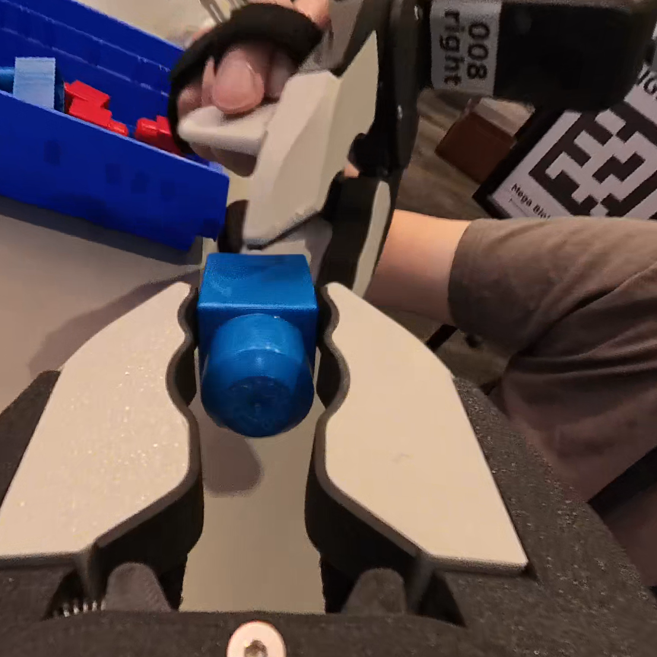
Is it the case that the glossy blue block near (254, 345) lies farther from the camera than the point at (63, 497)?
yep

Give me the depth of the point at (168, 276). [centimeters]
42.2cm

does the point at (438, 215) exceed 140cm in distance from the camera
yep

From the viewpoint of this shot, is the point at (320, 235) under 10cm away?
nope

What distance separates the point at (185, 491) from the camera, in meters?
0.069m

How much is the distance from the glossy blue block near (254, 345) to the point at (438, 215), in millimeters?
2693mm

